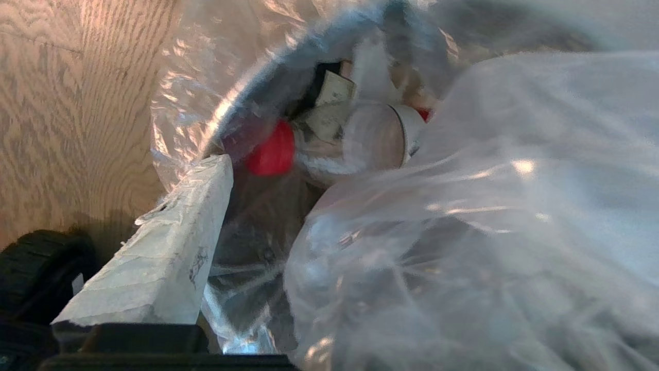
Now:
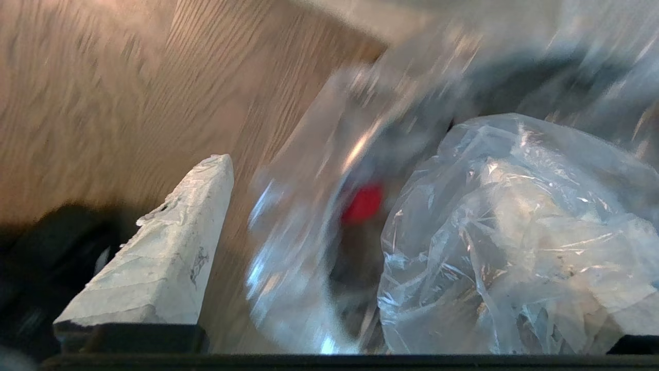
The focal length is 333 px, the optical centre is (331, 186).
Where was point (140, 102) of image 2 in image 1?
[74, 113]
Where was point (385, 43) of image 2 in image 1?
out of view
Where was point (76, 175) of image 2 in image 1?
[34, 202]
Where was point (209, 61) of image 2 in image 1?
[133, 55]
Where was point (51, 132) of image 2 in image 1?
out of view
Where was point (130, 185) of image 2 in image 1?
[91, 202]
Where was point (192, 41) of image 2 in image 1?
[109, 37]
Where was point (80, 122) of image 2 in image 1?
[19, 147]
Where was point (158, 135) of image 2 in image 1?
[103, 145]
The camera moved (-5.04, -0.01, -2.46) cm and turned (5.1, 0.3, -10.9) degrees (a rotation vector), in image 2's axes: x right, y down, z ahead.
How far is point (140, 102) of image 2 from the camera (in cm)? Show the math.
In image 1: (74, 113)
Lens distortion: small
With the camera's turn undone = (74, 113) rotated by (-5.1, -0.3, 10.9) degrees = (92, 97)
Shift in x = 92 - 140 = -48 px
Pixels from centre = 92 - 331 = -239 px
Depth = (focal length * move right - pixels from centre * move ahead) / shift = (333 * (-5.04) - (-239) * (-2.46)) / (-48) = (-1678.32 - 587.94) / (-48) = -2266.26 / (-48) = 47.2 cm
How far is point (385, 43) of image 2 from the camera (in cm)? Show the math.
In image 1: out of view, so can't triangulate
Depth by eye ≈ 41.0 cm
